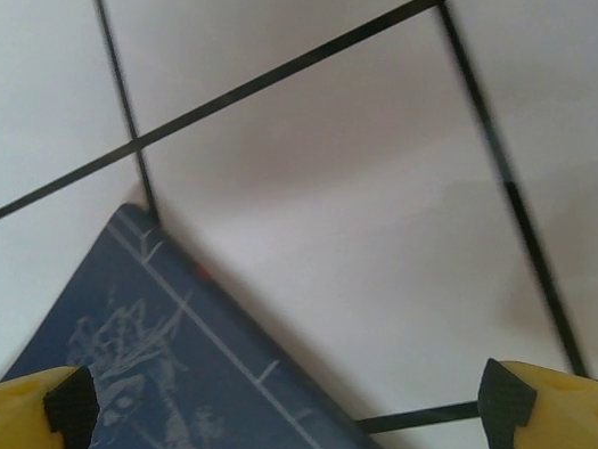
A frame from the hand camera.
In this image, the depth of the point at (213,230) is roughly 138 millimetres.
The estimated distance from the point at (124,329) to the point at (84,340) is 17 millimetres.
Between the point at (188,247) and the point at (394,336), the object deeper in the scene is the point at (188,247).
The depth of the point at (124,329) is 141 millimetres.
